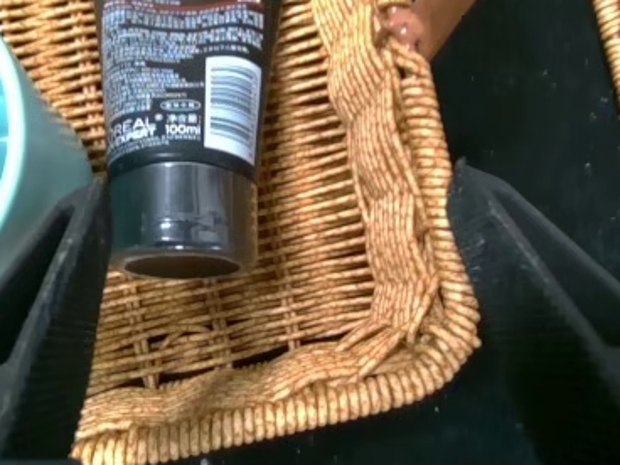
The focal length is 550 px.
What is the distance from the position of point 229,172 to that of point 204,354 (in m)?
0.072

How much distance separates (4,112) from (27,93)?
86mm

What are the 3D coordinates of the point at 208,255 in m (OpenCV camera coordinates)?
(-0.030, 0.007, 0.158)

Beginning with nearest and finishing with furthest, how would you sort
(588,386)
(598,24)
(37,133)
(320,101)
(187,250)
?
(588,386) → (37,133) → (187,250) → (320,101) → (598,24)

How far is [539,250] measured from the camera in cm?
10.1

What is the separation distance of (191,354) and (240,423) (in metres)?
0.062

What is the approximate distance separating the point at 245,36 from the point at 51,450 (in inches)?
5.62

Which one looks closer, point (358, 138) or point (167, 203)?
point (167, 203)

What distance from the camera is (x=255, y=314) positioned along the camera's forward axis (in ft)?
0.660

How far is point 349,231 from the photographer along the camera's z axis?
209mm

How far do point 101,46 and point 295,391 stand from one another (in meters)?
0.131

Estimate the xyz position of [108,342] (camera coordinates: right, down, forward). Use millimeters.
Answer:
(-74, 41, 194)

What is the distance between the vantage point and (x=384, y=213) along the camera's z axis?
0.182 metres

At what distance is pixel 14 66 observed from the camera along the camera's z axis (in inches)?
4.01

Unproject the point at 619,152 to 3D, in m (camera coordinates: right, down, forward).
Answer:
(0.124, -0.033, 0.237)

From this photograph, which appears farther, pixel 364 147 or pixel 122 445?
pixel 364 147

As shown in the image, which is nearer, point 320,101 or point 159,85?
point 159,85

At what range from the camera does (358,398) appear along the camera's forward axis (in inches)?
5.73

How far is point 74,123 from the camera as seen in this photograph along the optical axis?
0.197 m

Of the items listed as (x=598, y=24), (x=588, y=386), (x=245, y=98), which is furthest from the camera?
(x=598, y=24)

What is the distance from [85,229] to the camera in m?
0.098

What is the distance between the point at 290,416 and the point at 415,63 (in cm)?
10.1

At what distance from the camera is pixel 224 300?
20.0 cm
